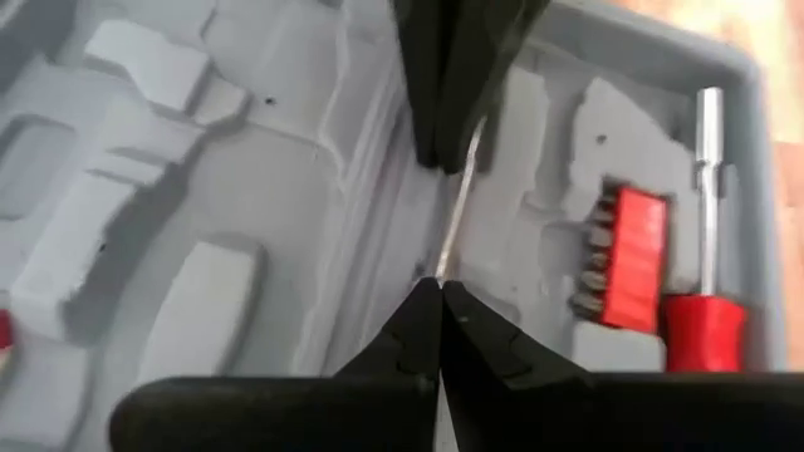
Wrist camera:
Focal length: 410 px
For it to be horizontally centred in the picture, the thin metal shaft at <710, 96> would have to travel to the left.
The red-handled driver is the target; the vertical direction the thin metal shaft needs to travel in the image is down.
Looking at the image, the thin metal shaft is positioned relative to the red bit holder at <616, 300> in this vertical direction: up.
